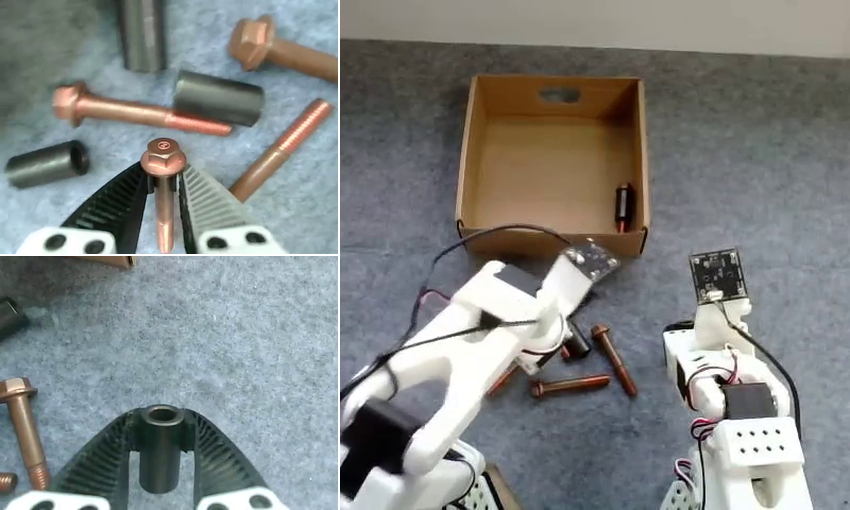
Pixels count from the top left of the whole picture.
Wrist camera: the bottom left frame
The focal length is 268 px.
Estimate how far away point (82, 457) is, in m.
0.09
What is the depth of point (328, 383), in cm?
15.7
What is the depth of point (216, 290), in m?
0.17
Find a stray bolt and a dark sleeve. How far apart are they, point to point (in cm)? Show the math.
Stray bolt: pixel (20, 426), depth ≈ 13.1 cm
Dark sleeve: pixel (158, 462), depth ≈ 10.9 cm
Offset across the image ≈ 7.0 cm
Depth offset = 13.1 - 10.9 = 2.2 cm
Straight-line distance = √(offset across the image² + depth offset²) = √(7.0² + 2.2²) = 7.3 cm
